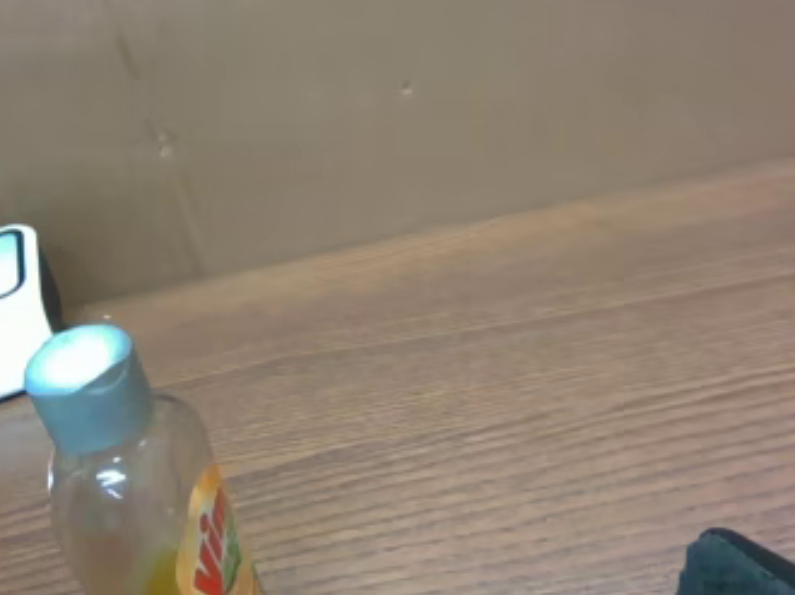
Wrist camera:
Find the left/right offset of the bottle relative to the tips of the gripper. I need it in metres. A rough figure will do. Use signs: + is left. +0.05
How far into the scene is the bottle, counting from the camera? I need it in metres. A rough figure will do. 0.22
